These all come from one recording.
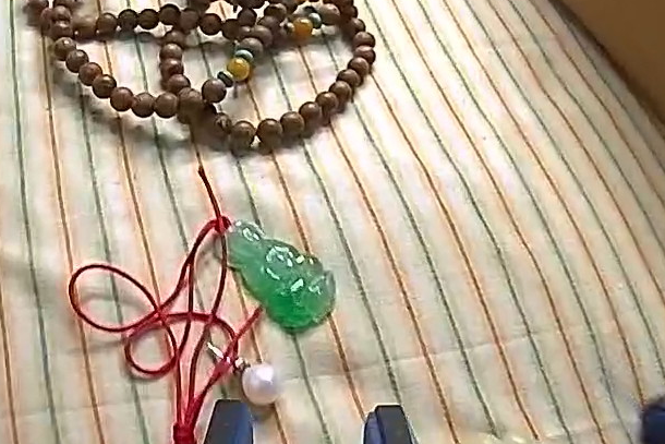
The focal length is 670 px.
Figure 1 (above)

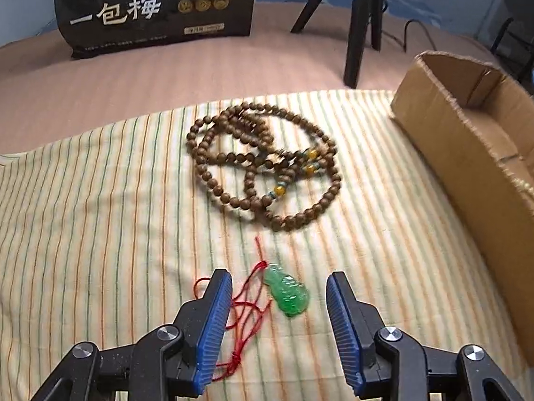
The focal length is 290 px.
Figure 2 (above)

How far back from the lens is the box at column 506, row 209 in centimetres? ~13.6cm
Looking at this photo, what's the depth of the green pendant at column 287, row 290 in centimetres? ~14.9cm
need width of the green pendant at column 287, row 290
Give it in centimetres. ~1.7cm
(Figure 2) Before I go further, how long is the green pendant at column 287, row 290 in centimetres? ~3.1cm
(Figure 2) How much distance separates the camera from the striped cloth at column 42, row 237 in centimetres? ~14.4cm
